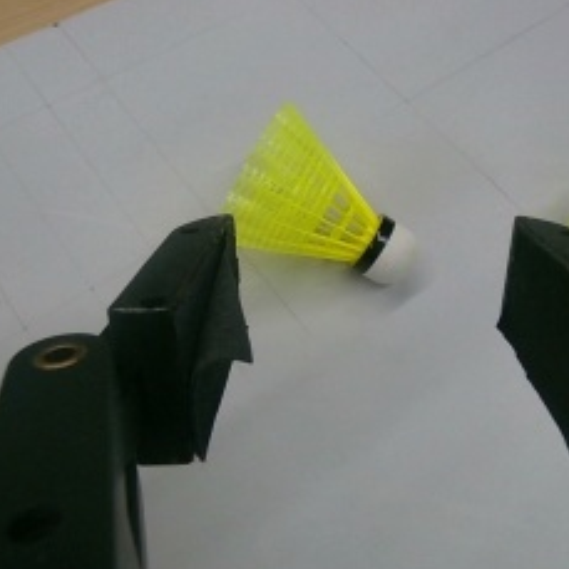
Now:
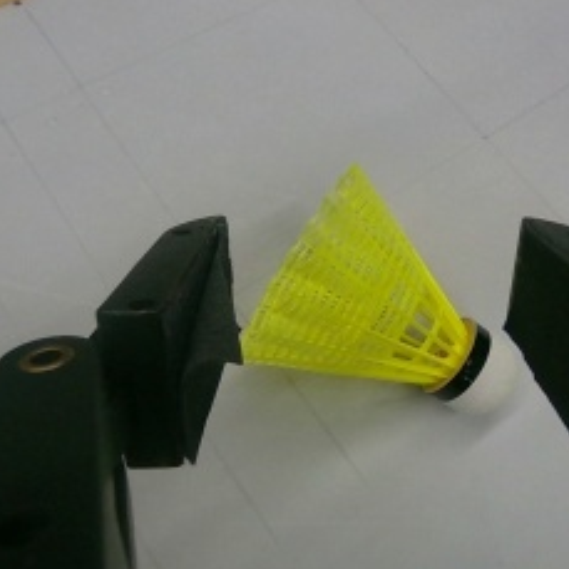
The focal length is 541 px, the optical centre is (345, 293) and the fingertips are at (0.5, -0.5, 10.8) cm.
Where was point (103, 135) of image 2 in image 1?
[118, 110]
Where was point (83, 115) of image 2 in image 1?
[104, 98]
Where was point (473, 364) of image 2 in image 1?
[379, 240]
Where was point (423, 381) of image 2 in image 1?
[341, 259]
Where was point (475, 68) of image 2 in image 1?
[399, 53]
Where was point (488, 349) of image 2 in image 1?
[391, 230]
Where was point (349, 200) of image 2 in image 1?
[286, 124]
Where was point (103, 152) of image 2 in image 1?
[118, 122]
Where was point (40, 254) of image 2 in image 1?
[77, 191]
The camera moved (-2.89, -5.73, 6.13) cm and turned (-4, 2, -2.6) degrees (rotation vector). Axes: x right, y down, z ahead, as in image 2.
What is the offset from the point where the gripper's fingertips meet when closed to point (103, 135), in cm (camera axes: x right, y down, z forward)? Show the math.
Same point in image 1: (118, 110)
Lens distortion: small
Without the rotation = (118, 110) rotated by (4, -2, 2.6) degrees = (99, 52)
Parallax in y = 52 - 135 = -83 px
Pixels from centre = 52 - 293 = -241 px
Depth = (focal length * move down - pixels from centre * move ahead) / parallax = (541 * (-5.73) - (-241) * 6.13) / (-83) = (-3099.93 - (-1477.33)) / (-83) = -1622.6 / (-83) = 19.5 cm
Right of the camera = (x - centre x) * depth / focal length = (103 - 345) * 19.5 / 541 = -8.7 cm
Down from the camera = (y - centre y) * depth / focal length = (135 - 293) * 19.5 / 541 = -5.7 cm
From the fingertips = (right, down, depth) - fingertips = (-8.7, -5.7, 19.5) - (0.5, -0.5, 10.8) = (-9.2, -5.2, 8.7) cm
Between the fingers? no
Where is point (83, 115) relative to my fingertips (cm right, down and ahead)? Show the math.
Same point in image 1: (104, 98)
Lens distortion: small
Without the rotation = (104, 98) rotated by (4, -2, 2.6) degrees = (84, 39)
Parallax in y = 39 - 115 = -76 px
Pixels from centre = 39 - 293 = -254 px
Depth = (focal length * move down - pixels from centre * move ahead) / parallax = (541 * (-5.73) - (-254) * 6.13) / (-76) = (-3099.93 - (-1557.02)) / (-76) = -1542.91 / (-76) = 20.3 cm
Right of the camera = (x - centre x) * depth / focal length = (83 - 345) * 20.3 / 541 = -9.8 cm
Down from the camera = (y - centre y) * depth / focal length = (115 - 293) * 20.3 / 541 = -6.7 cm
From the fingertips = (right, down, depth) - fingertips = (-9.8, -6.7, 20.3) - (0.5, -0.5, 10.8) = (-10.3, -6.2, 9.5) cm
Between the fingers? no
